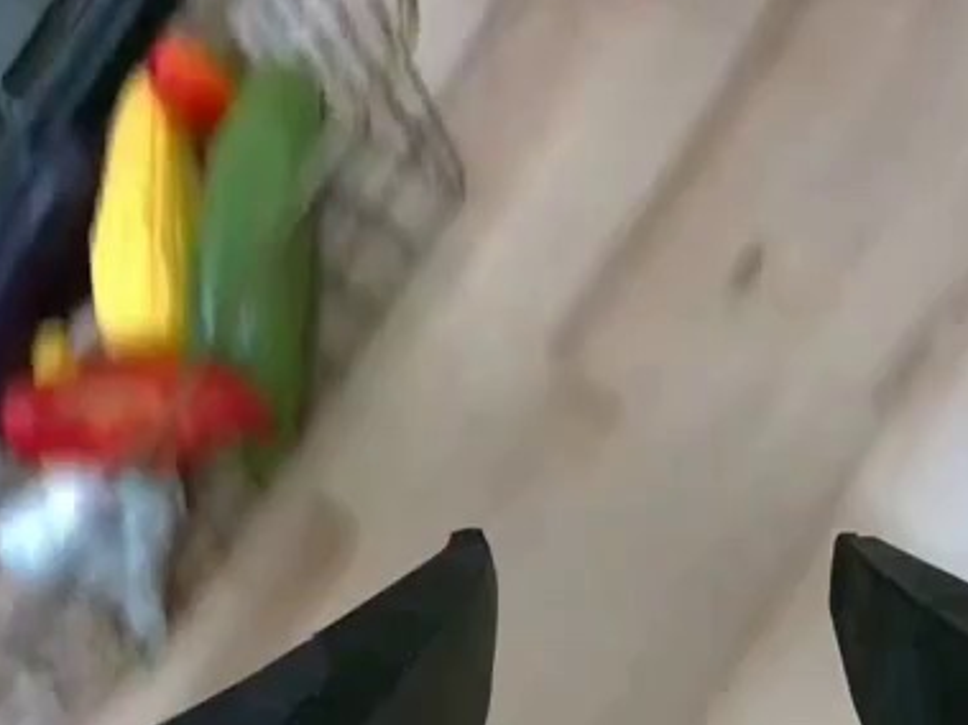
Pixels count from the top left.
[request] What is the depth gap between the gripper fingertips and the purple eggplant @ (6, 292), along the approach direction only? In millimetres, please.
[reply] 220 mm
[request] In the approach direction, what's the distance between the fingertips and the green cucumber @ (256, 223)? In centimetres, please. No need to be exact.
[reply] 21 cm
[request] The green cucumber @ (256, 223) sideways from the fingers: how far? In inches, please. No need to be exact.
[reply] left 5 in
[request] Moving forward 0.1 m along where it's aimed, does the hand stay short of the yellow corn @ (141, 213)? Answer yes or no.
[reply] yes
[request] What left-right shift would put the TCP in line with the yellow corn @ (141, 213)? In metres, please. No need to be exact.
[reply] left 0.18 m
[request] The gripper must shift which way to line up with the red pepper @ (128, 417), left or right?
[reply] left
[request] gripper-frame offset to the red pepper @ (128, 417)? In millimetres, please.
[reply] left 165 mm, then down 36 mm, then forward 160 mm
